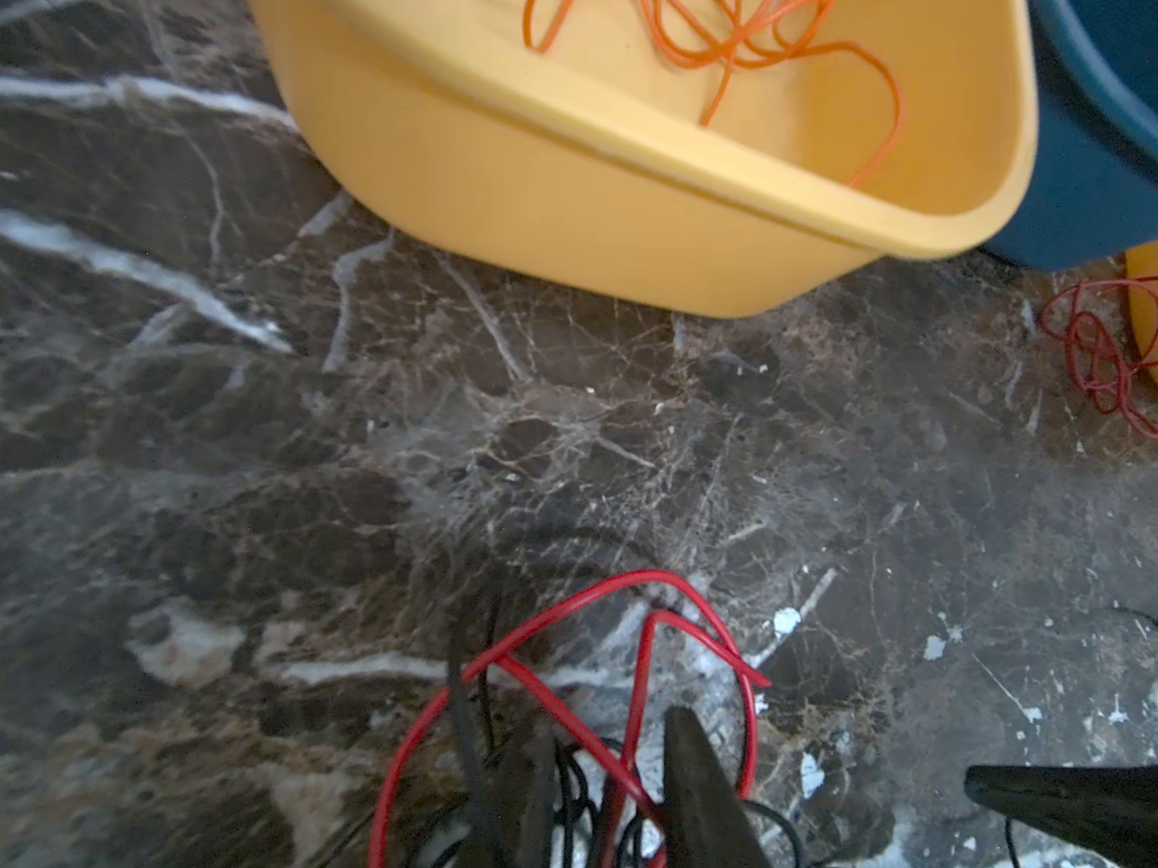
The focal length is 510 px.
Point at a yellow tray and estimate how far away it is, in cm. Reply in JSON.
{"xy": [549, 164], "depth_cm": 7.9}
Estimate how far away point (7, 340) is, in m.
0.088
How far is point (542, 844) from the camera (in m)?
0.081
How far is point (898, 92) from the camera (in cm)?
13.4
